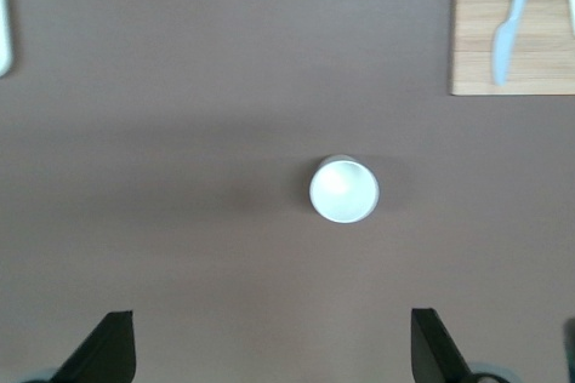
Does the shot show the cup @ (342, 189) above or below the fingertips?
Above.

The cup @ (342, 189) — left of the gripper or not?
No.

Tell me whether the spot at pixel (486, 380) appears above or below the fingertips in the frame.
Below.

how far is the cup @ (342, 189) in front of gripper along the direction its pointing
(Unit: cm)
38.6 cm.

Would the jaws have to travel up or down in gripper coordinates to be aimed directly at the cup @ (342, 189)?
Down.

